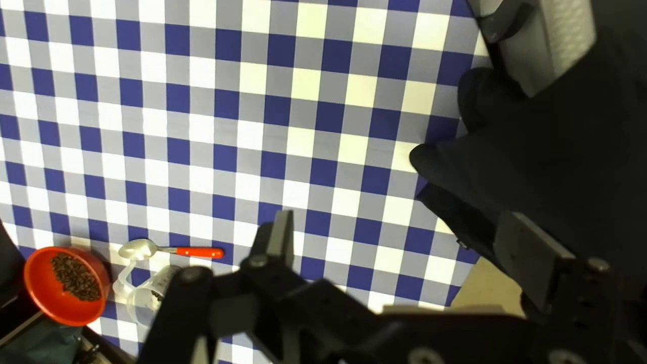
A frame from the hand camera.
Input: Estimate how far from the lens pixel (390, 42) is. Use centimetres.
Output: approx. 50.9 cm
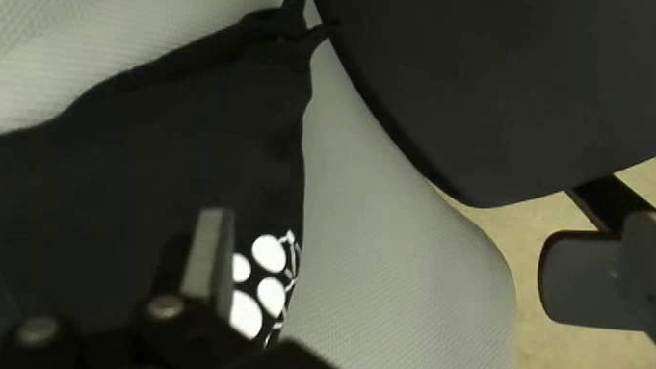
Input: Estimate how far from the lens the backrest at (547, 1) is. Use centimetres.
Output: approx. 75.2 cm
